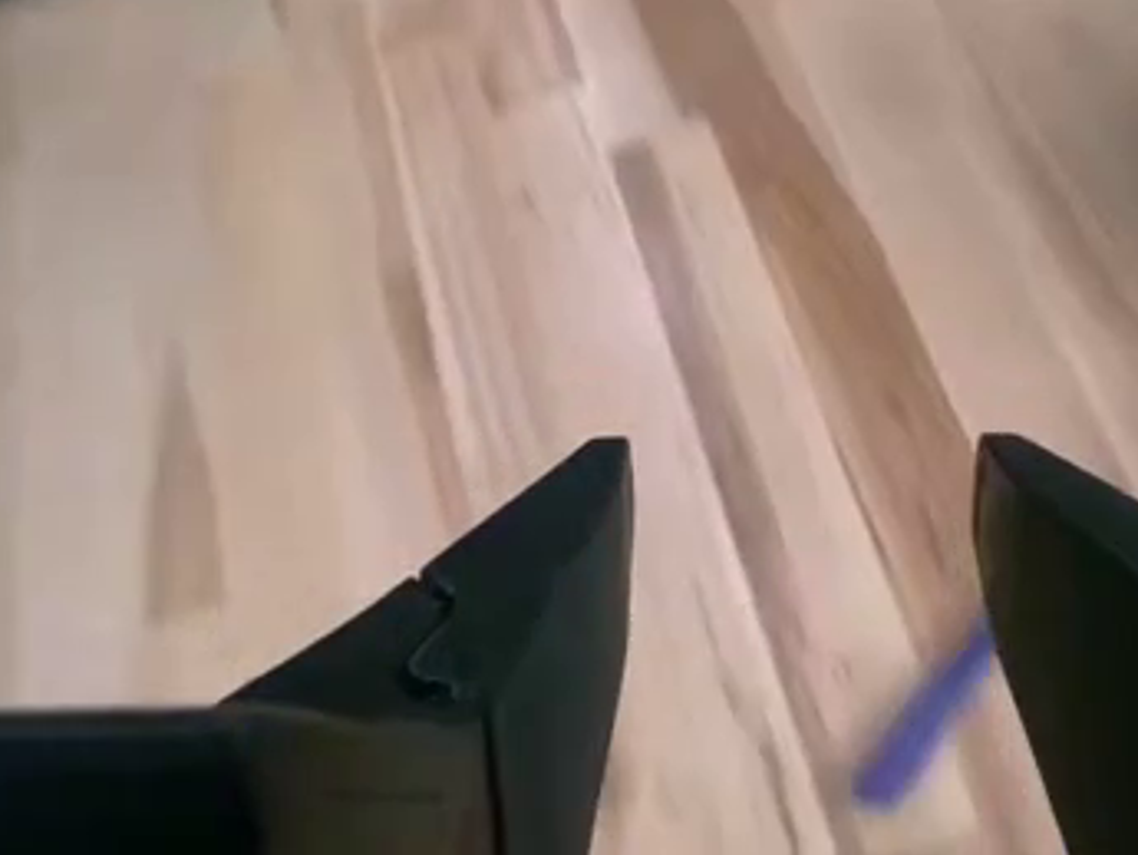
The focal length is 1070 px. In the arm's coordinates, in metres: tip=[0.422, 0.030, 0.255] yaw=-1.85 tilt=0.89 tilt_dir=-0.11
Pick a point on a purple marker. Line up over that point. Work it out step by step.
Purple marker: at (921, 714)
Going straight down, the gripper lands at: (924, 755)
Error right in the picture ≈ 0.000 m
Error up in the picture ≈ 0.011 m
Picture right, in the arm's axes = (cos(yaw), sin(yaw)) = (cos(-1.85), sin(-1.85)) = (-0.276, -0.961)
Picture up, in the arm's axes = (-sin(yaw), cos(yaw)) = (0.961, -0.276)
Move = error right * picture right + error up * picture up = 0.000 * (-0.276, -0.961) + 0.011 * (0.961, -0.276) = (0.011, -0.003) m
New position = tip + move = (0.422, 0.030) + (0.011, -0.003) = (0.433, 0.027) m
Distance to move = sqrt(0.011^2 + (-0.003)^2) = 0.011 m
Lined up before moving (within 0.02 m)? 0.011 < 0.02, so yes
